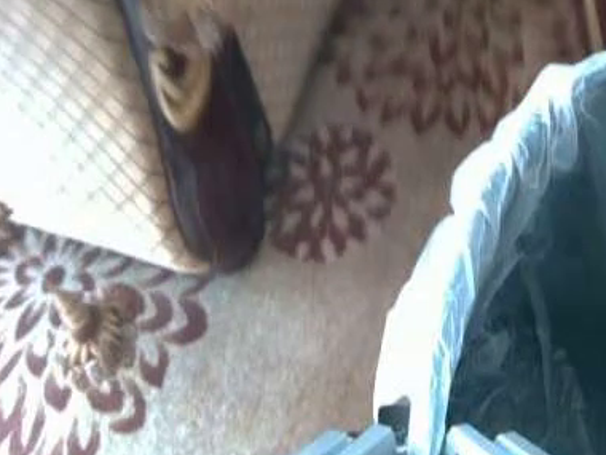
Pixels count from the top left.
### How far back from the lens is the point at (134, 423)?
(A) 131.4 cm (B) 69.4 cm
(B)

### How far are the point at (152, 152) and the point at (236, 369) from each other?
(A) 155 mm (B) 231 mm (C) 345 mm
(B)

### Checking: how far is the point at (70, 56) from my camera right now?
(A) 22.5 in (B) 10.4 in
(A)

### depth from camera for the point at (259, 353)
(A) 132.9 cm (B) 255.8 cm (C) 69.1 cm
(C)

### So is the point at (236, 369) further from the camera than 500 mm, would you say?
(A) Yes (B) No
(A)

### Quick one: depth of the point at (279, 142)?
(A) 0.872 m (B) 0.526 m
(A)

